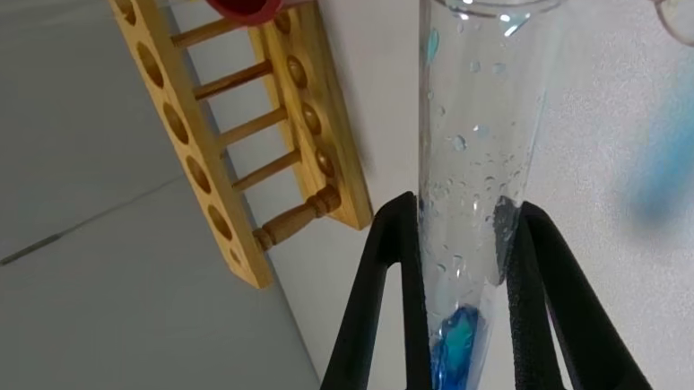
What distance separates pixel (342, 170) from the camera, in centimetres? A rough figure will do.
35 centimetres.

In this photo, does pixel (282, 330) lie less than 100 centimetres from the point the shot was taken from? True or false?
True.

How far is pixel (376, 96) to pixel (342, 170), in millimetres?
59 millimetres.

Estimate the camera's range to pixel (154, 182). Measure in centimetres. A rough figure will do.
53 centimetres.

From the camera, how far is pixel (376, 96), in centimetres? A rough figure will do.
31 centimetres.

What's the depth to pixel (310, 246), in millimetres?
495 millimetres.

